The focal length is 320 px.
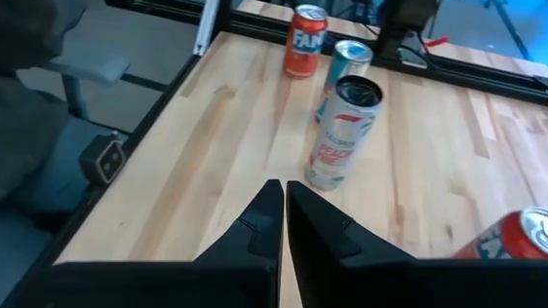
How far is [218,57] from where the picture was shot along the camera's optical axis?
2.057ft

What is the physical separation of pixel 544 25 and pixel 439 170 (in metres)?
3.801

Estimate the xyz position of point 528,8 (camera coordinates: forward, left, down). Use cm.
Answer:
(343.7, -272.8, -156.9)

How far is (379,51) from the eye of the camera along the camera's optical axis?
0.669 metres

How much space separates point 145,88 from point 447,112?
4.875ft

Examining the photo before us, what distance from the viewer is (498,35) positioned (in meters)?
2.888

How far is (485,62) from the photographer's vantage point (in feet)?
2.435

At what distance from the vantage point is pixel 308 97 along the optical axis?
58.0 centimetres

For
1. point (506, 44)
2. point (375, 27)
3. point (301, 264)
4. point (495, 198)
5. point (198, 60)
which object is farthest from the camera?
point (506, 44)

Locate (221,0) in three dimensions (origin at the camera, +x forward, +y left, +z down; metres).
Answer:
(0.642, 0.109, -0.320)

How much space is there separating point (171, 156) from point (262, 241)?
0.409 metres

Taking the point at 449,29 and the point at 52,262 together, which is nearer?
the point at 52,262

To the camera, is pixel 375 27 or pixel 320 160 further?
pixel 375 27

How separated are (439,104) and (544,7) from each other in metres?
4.199

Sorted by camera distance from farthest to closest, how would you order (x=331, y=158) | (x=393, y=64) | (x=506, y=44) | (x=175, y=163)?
(x=506, y=44) > (x=393, y=64) > (x=175, y=163) > (x=331, y=158)

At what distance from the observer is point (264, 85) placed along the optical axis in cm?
58.6

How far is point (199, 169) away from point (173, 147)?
2.21 inches

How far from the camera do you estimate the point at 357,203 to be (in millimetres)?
442

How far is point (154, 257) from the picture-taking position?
1.156 feet

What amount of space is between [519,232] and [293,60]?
420 mm

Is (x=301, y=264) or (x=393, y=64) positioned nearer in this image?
(x=301, y=264)

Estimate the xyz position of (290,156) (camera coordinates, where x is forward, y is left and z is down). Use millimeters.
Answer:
(480, -24, 3)

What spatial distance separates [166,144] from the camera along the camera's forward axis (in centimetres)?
46.1
